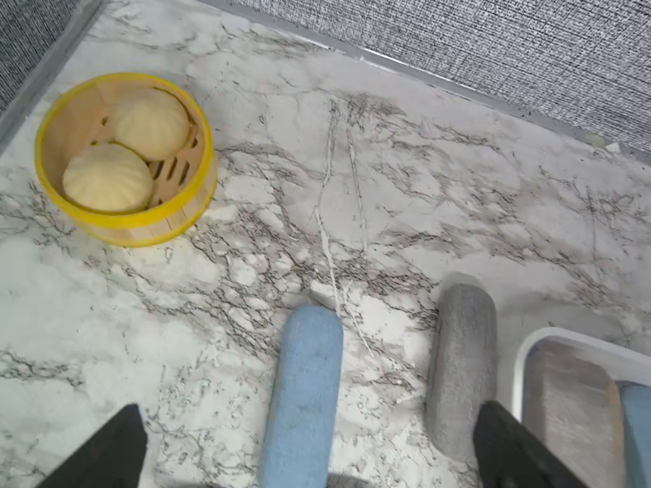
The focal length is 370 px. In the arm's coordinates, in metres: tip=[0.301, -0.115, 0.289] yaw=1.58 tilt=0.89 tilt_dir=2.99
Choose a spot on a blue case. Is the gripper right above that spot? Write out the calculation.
Blue case: at (300, 427)
Where the gripper would land: (245, 392)
Gap right in the image ≈ 0.047 m
Gap up in the image ≈ -0.024 m
Image right, in the arm's axes = (cos(yaw), sin(yaw)) = (cos(1.58), sin(1.58)) = (-0.009, 1.000)
Image up, in the arm's axes = (-sin(yaw), cos(yaw)) = (-1.000, -0.009)
Move = gap right · image right + gap up · image up = 0.047 · (-0.009, 1.000) + (-0.024) · (-1.000, -0.009) = (0.024, 0.047) m
New position = tip + move = (0.301, -0.115) + (0.024, 0.047) = (0.325, -0.068) m
Distance to move = √(0.024² + 0.047²) = 0.053 m
Lined up (within 0.02 m)? 0.053 ≥ 0.02, so no
